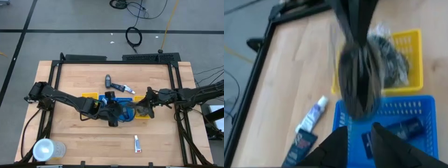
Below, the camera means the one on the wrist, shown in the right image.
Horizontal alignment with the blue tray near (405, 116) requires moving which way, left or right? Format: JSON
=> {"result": "right"}
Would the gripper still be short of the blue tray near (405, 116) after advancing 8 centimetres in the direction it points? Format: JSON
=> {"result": true}
